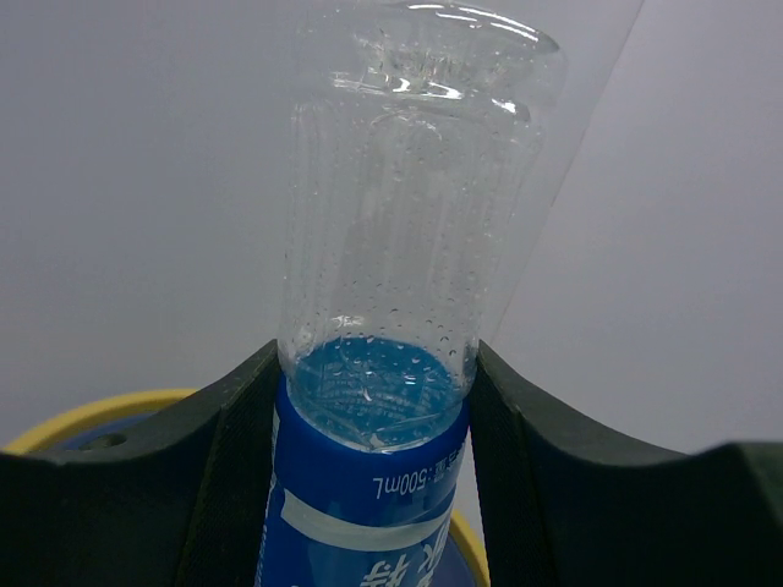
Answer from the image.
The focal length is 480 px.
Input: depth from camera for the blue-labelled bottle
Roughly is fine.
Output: 0.11 m
